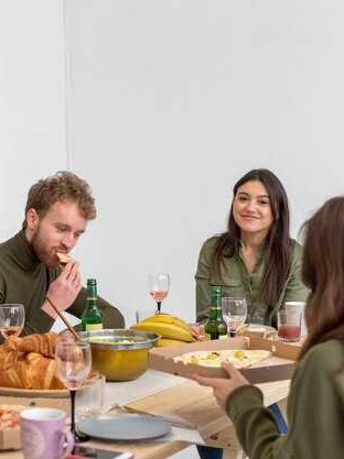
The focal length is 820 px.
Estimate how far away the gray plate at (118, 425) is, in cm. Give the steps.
Edge pixels: (75, 427), (171, 427)
True size ~ 20.9 cm
Size in pixels = 171 - 75 = 96 px
Depth = focal length * true size / size in pixels = 820 * 20.9 / 96 = 178.5 cm
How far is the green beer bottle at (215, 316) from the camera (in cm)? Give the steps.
Edge pixels: (211, 287), (219, 338)
True size ~ 17.2 cm
Size in pixels = sqrt((219 - 211)**2 + (338 - 287)**2) = 52 px
Depth = focal length * true size / size in pixels = 820 * 17.2 / 52 = 271.2 cm
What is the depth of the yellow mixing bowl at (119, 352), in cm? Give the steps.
Edge pixels: (80, 336), (159, 337)
True size ~ 21.9 cm
Size in pixels = sqrt((159 - 80)**2 + (337 - 336)**2) = 79 px
Depth = focal length * true size / size in pixels = 820 * 21.9 / 79 = 227.3 cm
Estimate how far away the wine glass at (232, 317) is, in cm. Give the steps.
Edge pixels: (233, 297), (233, 337)
True size ~ 12.3 cm
Size in pixels = 337 - 297 = 40 px
Depth = focal length * true size / size in pixels = 820 * 12.3 / 40 = 252.2 cm
